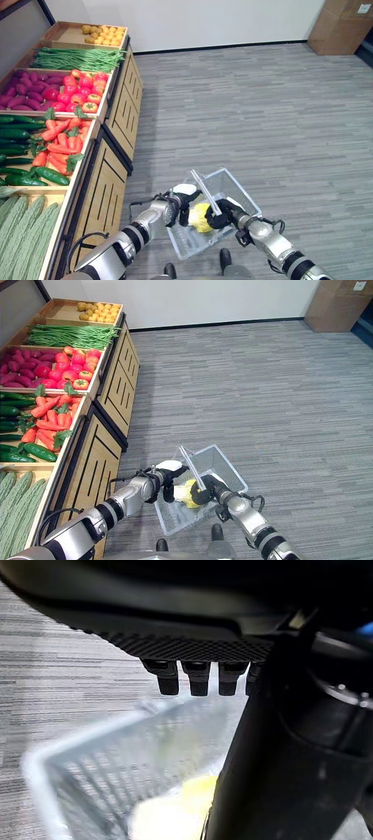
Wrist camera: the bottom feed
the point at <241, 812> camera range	6.1 centimeters.
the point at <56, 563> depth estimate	4.8 centimeters.
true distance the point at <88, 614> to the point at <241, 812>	6.0 centimeters.
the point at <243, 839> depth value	6.5 centimeters.
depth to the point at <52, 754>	23.8 centimeters.
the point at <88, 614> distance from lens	5.7 centimeters.
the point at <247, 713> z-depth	5.9 centimeters.
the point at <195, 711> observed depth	27.9 centimeters.
